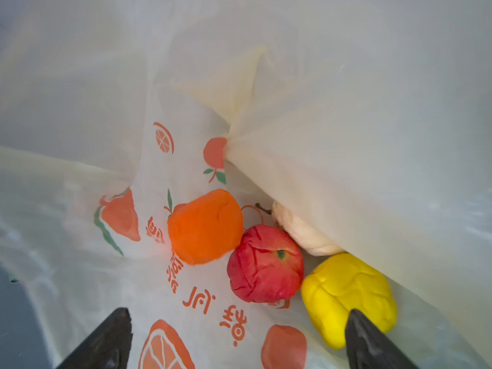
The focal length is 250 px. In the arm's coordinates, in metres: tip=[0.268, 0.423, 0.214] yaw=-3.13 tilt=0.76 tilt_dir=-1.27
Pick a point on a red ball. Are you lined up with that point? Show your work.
Red ball: at (264, 266)
Spot straight below the gripper: (274, 280)
Offset right in the image ≈ -0.007 m
Offset up in the image ≈ 0.010 m
Image right, in the arm's axes = (cos(yaw), sin(yaw)) = (cos(-3.13), sin(-3.13)) = (-1.000, -0.012)
Image up, in the arm's axes = (-sin(yaw), cos(yaw)) = (0.012, -1.000)
Move = offset right × image right + offset up × image up = -0.007 × (-1.000, -0.012) + 0.010 × (0.012, -1.000) = (0.007, -0.010) m
Target = tip + move = (0.268, 0.423) + (0.007, -0.010) = (0.275, 0.413) m
Length of the move = √(0.007² + (-0.010)²) = 0.012 m
Lined up (within 0.02 m)? 0.012 < 0.02, so yes
